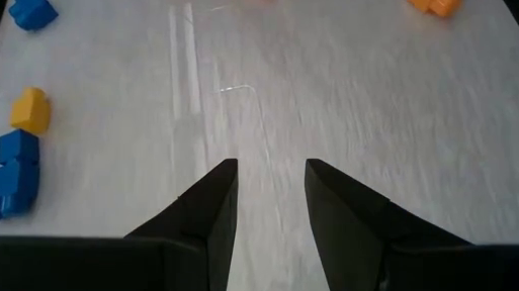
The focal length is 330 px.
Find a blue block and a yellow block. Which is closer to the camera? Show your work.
Blue block: at (31, 10), depth ~ 51.0 cm
Yellow block: at (31, 108), depth ~ 41.7 cm
Comparison: 41.7 < 51.0
Answer: yellow block
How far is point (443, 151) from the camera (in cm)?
30.8
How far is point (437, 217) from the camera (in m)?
0.29
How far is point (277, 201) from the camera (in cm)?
32.5
